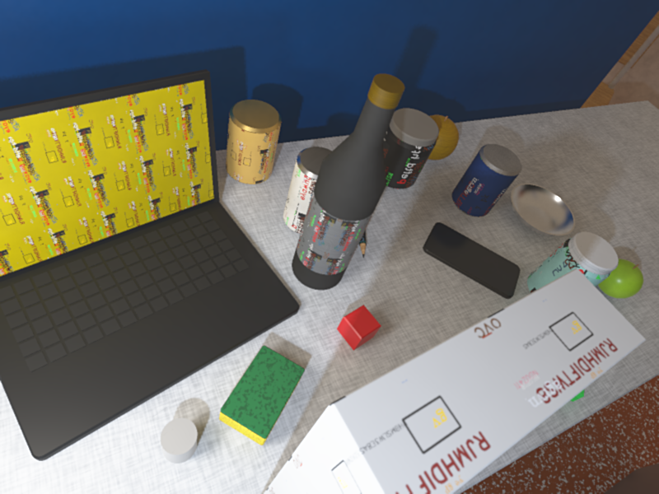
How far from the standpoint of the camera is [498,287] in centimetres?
68.3

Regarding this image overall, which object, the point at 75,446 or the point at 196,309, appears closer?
the point at 75,446

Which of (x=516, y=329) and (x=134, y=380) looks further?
(x=134, y=380)

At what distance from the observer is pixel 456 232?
73.5cm

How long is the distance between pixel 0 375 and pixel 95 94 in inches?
11.80

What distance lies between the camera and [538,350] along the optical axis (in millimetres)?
241

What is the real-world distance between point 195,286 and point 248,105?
273mm

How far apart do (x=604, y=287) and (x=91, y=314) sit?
75.4 cm

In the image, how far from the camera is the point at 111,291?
52.5 centimetres

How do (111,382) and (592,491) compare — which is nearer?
(111,382)

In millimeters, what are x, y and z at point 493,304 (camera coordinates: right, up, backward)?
(248, -87, -671)

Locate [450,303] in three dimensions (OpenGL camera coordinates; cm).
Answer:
(17.8, -8.3, -65.2)

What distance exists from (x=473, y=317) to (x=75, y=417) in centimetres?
51.2

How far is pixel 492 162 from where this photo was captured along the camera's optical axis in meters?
0.702

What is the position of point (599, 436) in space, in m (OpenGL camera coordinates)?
(0.970, -0.683, -1.589)

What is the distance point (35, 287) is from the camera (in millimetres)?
507

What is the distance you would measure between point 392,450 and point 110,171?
45.9 centimetres

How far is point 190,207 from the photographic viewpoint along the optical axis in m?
0.621

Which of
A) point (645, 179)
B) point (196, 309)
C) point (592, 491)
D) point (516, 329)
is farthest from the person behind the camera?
point (592, 491)

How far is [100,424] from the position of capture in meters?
0.441

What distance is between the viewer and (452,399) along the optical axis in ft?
0.694

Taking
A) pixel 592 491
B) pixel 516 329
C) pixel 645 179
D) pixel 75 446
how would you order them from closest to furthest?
pixel 516 329
pixel 75 446
pixel 645 179
pixel 592 491

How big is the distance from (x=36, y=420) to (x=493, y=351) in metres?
0.434
